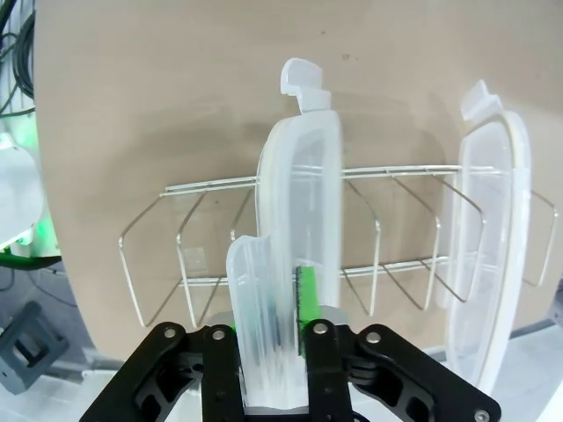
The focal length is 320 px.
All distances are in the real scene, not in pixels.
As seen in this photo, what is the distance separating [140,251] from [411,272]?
0.258 metres

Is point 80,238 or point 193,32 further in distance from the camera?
point 80,238

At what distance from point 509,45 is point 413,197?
0.610 feet

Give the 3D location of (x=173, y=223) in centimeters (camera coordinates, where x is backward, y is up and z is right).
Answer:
(-27.1, -0.4, -9.5)

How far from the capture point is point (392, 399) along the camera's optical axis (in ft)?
0.295

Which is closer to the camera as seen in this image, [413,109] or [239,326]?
[239,326]

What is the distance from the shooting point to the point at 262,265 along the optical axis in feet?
0.369

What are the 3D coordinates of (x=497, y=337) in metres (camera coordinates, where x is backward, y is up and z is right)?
(-0.126, -0.059, 0.107)

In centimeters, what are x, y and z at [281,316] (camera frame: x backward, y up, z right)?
(-12.2, -3.8, 0.0)

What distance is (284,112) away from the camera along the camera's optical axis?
24.3 cm

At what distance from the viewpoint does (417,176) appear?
0.853 feet

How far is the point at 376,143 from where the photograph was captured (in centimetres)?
25.2

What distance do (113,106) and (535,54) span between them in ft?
1.339

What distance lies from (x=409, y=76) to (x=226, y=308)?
0.267 m

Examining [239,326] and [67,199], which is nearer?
[239,326]

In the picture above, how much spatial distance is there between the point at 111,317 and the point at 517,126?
0.388 m

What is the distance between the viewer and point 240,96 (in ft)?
0.783

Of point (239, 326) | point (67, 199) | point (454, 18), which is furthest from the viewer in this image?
point (67, 199)

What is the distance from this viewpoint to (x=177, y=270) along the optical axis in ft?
0.936

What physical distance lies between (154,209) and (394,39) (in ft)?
0.826

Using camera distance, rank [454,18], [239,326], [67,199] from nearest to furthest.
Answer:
1. [239,326]
2. [454,18]
3. [67,199]

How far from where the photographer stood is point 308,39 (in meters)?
0.224

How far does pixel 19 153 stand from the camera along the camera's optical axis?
1.187 feet
